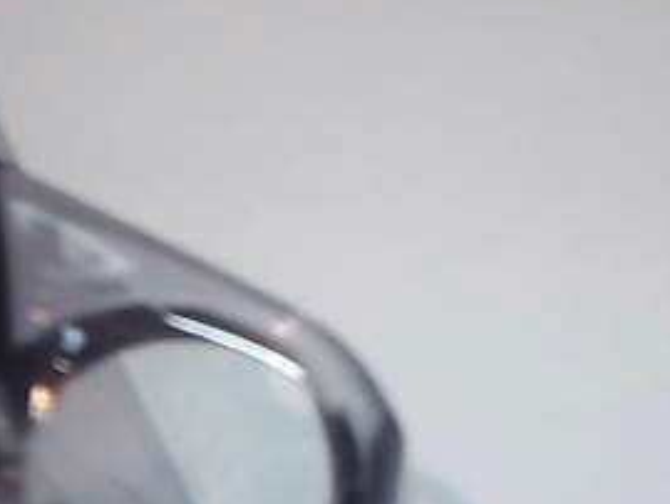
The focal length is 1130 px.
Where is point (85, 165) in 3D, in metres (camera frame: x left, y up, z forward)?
(0.051, 0.018, 0.229)

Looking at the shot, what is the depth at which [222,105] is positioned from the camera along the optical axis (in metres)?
0.231

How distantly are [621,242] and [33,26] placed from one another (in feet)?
0.467

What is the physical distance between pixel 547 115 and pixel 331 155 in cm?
4.1

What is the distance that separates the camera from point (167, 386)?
19.4 centimetres

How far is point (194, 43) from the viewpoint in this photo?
0.243m

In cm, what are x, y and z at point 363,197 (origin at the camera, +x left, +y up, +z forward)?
(-0.5, 1.0, 21.0)

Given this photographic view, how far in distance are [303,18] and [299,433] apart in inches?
3.86

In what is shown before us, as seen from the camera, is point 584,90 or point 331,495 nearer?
point 331,495

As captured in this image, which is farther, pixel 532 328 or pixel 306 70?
pixel 306 70

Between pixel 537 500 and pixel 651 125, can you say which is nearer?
pixel 537 500

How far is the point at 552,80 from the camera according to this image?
0.713ft

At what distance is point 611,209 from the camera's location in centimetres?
19.7

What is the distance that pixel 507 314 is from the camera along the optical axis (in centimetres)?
18.9

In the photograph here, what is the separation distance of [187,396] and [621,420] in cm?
7.2

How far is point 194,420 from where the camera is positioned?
18.9 centimetres

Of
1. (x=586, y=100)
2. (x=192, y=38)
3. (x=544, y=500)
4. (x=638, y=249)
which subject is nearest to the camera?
(x=544, y=500)

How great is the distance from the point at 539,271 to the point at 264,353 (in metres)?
0.049

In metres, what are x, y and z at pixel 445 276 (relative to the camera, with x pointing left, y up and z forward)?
(-0.019, -0.004, 0.196)

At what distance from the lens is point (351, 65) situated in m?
0.230

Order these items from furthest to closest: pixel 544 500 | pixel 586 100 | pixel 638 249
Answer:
1. pixel 586 100
2. pixel 638 249
3. pixel 544 500

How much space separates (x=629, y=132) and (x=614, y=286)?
34 millimetres

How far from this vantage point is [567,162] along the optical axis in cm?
20.5
